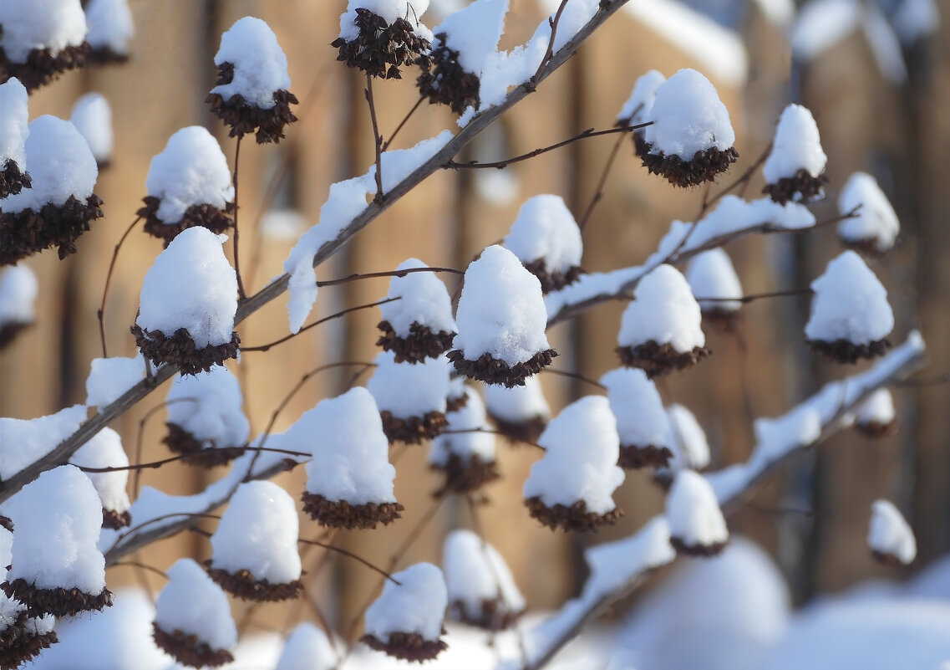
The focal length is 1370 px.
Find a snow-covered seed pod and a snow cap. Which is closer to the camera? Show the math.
Snow-covered seed pod: pixel (189, 305), depth ≈ 43.1 cm
Snow cap: pixel (347, 449), depth ≈ 48.3 cm
Depths: 43.1 < 48.3
Answer: snow-covered seed pod
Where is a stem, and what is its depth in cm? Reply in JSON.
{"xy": [237, 263], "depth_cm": 46.3}
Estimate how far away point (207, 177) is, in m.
0.52
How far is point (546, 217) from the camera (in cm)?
55.9
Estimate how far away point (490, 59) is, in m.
0.49
